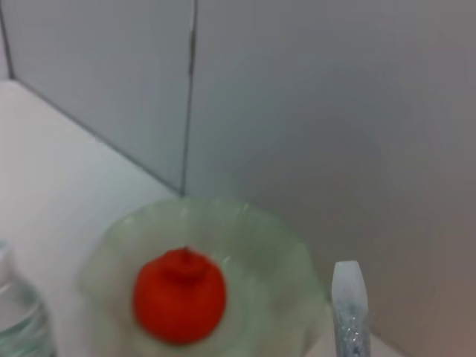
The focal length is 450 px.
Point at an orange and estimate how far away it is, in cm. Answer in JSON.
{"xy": [179, 294], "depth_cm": 39.3}
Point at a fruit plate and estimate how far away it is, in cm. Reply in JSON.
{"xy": [276, 267], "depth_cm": 45.8}
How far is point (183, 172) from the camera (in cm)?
55.5
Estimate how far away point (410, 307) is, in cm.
41.2
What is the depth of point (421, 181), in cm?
35.7
